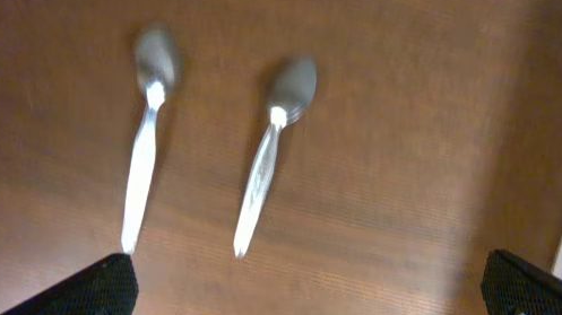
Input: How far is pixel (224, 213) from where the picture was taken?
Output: 23.8 cm
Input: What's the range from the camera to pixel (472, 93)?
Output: 22.3 cm
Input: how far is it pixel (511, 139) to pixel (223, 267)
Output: 20.4 cm
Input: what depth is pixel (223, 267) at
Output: 24.2 cm
